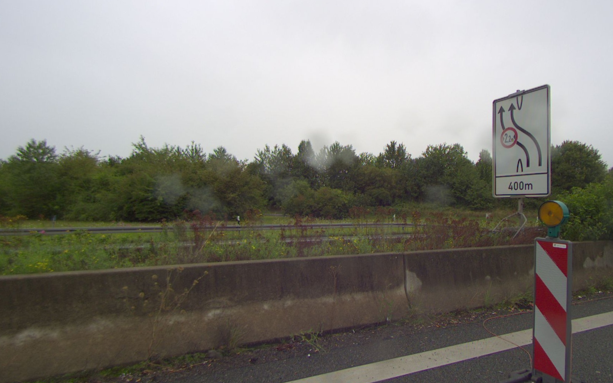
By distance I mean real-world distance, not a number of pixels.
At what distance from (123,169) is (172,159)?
4.61m

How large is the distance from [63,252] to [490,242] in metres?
5.82

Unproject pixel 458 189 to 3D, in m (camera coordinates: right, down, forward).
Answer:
(24.85, -0.24, 59.25)

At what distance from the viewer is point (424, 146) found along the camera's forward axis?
65344 mm

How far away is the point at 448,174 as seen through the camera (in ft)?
202

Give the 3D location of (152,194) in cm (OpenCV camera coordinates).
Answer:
(-1292, 22, 3228)

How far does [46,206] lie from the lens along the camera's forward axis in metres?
37.3

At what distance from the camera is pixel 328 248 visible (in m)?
4.85

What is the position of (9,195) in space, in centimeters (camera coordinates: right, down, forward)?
(-2933, 40, 3883)

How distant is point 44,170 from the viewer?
1389 inches

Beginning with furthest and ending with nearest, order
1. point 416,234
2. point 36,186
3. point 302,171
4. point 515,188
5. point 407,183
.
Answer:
point 302,171, point 407,183, point 36,186, point 515,188, point 416,234

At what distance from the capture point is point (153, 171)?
1315 inches

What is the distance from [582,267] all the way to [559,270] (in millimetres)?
726

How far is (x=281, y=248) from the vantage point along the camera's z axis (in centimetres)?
533

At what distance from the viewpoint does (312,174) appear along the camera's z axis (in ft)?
216

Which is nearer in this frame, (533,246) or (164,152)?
(533,246)

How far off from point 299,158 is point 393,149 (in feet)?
62.3

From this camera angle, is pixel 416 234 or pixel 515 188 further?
pixel 515 188

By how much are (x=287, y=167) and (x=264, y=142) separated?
604 centimetres

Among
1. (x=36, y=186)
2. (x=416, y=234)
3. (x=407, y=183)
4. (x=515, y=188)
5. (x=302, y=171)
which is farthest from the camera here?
(x=302, y=171)

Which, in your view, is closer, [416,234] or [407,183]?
[416,234]

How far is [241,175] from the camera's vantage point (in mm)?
36160

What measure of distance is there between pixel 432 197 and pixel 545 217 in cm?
5625
